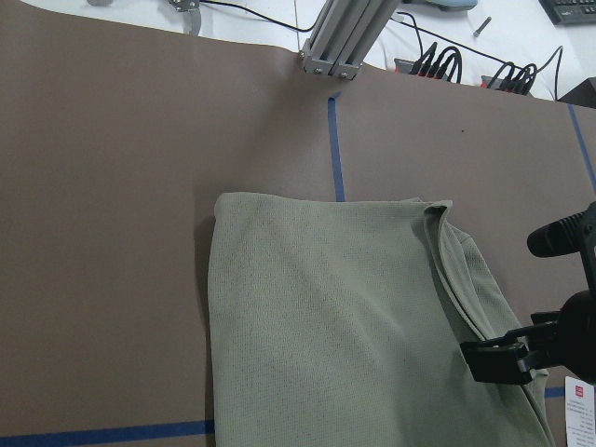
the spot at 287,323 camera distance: 397 millimeters.
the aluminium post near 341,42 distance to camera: 473 millimeters.
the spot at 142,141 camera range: 422 millimeters.
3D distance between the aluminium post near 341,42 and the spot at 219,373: 361 millimeters.
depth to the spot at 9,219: 359 millimeters.
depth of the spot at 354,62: 508 millimeters.
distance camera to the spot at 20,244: 355 millimeters.
